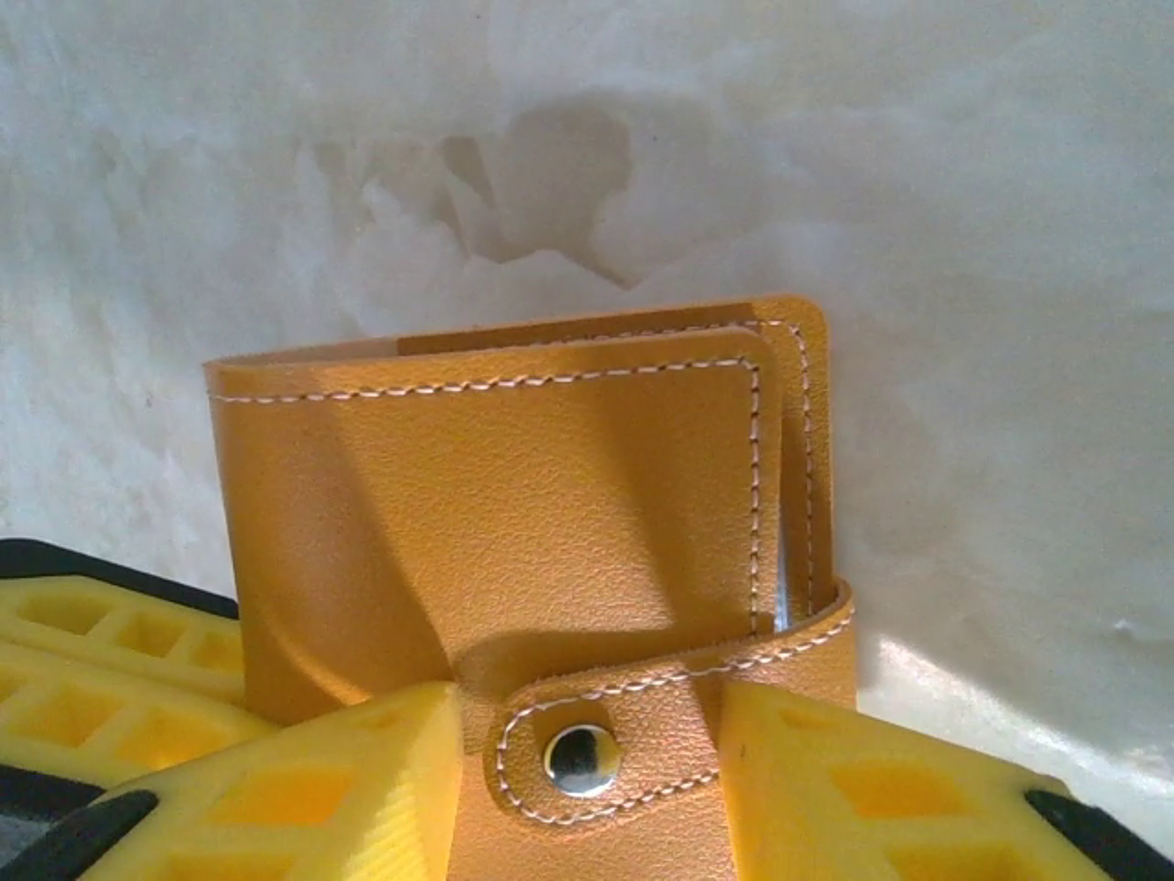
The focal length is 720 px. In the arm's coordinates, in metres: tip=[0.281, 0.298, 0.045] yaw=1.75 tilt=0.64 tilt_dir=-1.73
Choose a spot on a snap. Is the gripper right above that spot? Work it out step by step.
Snap: pixel (582, 757)
Spot straight below the gripper: (592, 721)
Error right in the image: about 0.002 m
Error up in the image: about -0.002 m
Image right, in the arm's axes = (cos(yaw), sin(yaw)) = (cos(1.75), sin(1.75)) = (-0.178, 0.984)
Image up, in the arm's axes = (-sin(yaw), cos(yaw)) = (-0.984, -0.178)
Move = error right * image right + error up * image up = 0.002 * (-0.178, 0.984) + (-0.002) * (-0.984, -0.178) = (0.002, 0.002) m
Goal = tip + move = (0.281, 0.298) + (0.002, 0.002) = (0.283, 0.300) m
Distance to move = sqrt(0.002^2 + 0.002^2) = 0.003 m
Lined up (within 0.02 m)? 0.003 < 0.02, so yes
